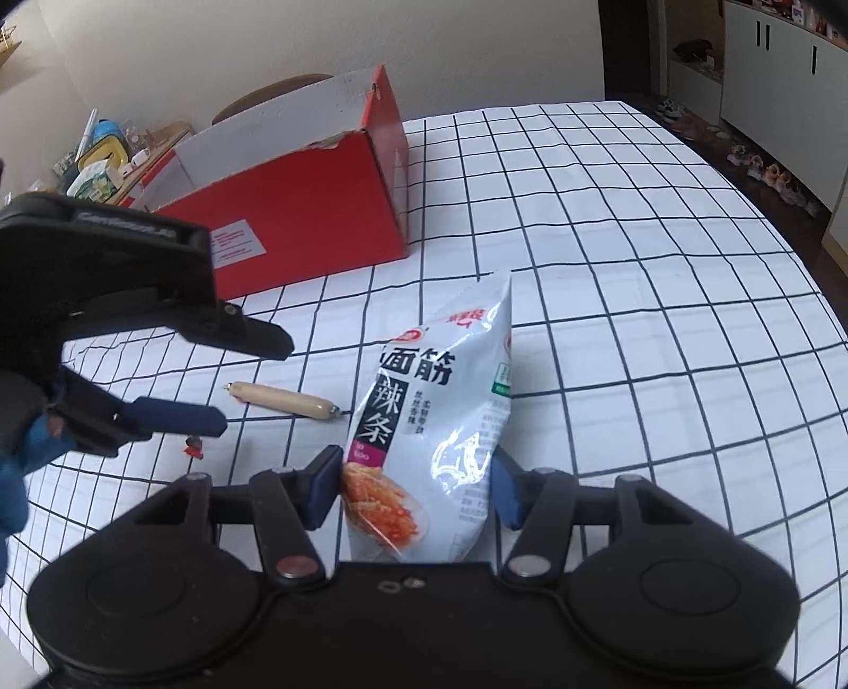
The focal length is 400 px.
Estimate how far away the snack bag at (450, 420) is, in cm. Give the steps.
Physical span ≈ 5.1 cm
Endpoints: (360, 401), (501, 431)
Apparent span = √((501 − 360)² + (431 − 401)²) = 144 px
Depth = focal length × physical span / apparent span = 400 × 5.1 / 144 = 14.2 cm
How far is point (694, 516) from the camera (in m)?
0.064
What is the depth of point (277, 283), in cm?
29.9
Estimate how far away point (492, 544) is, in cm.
15.7
